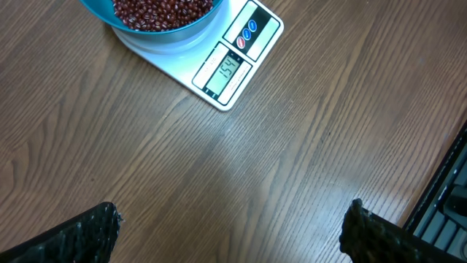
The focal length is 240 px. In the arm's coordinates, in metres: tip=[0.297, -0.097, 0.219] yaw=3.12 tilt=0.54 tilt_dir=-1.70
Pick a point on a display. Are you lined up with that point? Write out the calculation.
Display: at (222, 75)
Going straight down, the gripper lands at: (221, 170)
Offset right in the picture ≈ -0.001 m
Offset up in the picture ≈ 0.124 m
Picture right, in the arm's axes = (cos(yaw), sin(yaw)) = (cos(3.12), sin(3.12)) = (-1.000, 0.022)
Picture up, in the arm's axes = (-sin(yaw), cos(yaw)) = (-0.022, -1.000)
Move = offset right * picture right + offset up * picture up = -0.001 * (-1.000, 0.022) + 0.124 * (-0.022, -1.000) = (-0.002, -0.124) m
New position = tip + move = (0.297, -0.097) + (-0.002, -0.124) = (0.295, -0.221) m
Distance to move = sqrt((-0.002)^2 + (-0.124)^2) = 0.124 m
Lined up (within 0.02 m)? 0.124 >= 0.02, so no
